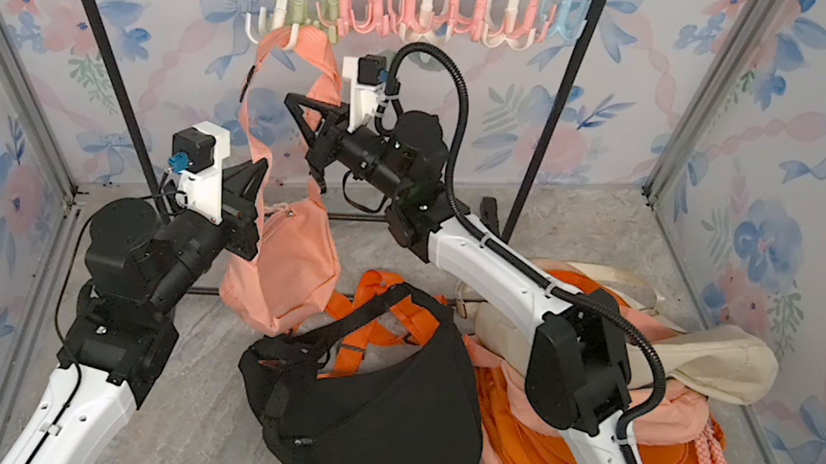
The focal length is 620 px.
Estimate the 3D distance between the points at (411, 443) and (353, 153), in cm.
38.6
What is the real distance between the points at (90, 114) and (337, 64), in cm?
58.1
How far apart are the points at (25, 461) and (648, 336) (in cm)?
84.6
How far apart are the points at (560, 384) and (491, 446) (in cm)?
28.2
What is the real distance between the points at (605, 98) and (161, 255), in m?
0.919
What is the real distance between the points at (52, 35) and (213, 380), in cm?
61.8
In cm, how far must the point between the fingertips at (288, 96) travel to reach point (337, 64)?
9.4
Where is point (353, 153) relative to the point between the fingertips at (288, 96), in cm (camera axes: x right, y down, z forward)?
8.5, 8.2, -3.9
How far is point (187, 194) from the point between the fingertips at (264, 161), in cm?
12.8
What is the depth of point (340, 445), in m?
0.811
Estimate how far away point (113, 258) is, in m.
0.495
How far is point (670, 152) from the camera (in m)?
1.190
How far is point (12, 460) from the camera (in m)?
0.456
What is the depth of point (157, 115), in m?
1.134
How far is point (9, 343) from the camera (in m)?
1.075
